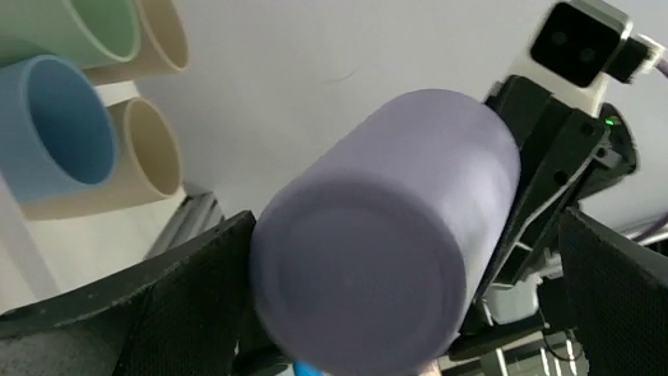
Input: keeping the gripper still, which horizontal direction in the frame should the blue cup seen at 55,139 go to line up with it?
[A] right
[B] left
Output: A
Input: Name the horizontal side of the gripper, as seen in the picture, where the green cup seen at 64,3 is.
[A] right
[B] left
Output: B
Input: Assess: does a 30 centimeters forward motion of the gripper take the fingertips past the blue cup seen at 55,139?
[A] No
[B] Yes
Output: B
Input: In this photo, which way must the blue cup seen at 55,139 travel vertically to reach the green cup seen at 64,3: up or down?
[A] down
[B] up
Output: B
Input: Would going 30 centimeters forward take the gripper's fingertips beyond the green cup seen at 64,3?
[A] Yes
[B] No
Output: A
